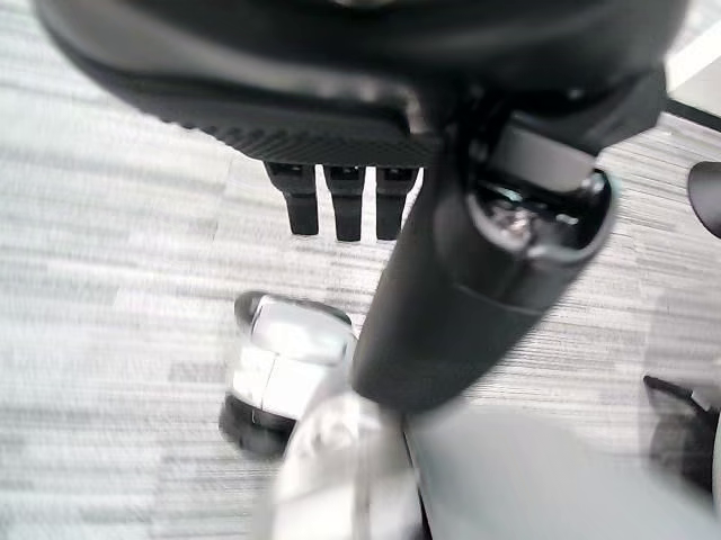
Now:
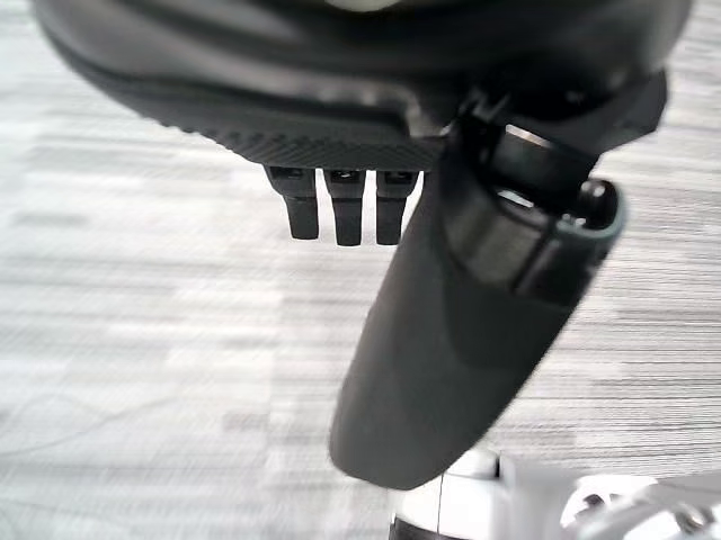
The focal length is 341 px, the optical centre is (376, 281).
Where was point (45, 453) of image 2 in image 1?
out of view
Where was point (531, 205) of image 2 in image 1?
on the gripper
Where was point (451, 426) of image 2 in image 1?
on the gripper
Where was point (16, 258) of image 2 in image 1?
out of view
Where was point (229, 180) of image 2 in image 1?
[111, 300]
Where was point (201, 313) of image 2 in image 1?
[54, 474]
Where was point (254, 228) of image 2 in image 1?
[135, 364]
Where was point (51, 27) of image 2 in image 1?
on the gripper
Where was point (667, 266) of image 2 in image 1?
[573, 407]
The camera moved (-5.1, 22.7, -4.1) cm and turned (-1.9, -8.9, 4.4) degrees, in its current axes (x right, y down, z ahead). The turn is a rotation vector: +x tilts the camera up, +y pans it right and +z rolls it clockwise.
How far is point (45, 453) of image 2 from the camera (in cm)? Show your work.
In image 1: out of view, so can't triangulate
Estimated depth ≈ 50.9 cm
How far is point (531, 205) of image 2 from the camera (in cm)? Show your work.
In image 1: it moves with the camera, so can't triangulate
Estimated depth ≈ 5.2 cm
